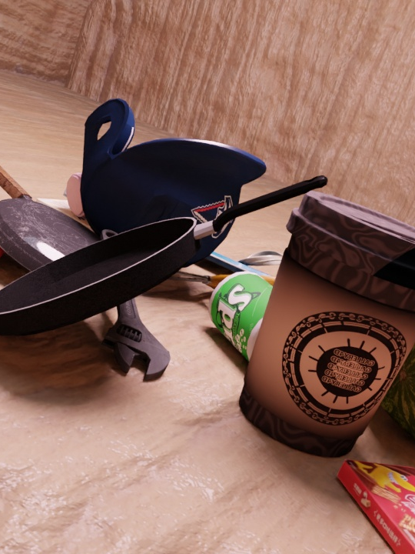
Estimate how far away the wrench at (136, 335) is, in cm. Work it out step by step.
Opposite edges: (117, 306), (162, 375)
Real size parallel to the image plane: about 9.4 cm
Apparent size = sqrt((162 - 117)^2 + (375 - 306)^2) = 82 px
Focal length: about 710 px
Distance = focal length * real size / apparent size = 710 * 9.4 / 82 = 81.4 cm
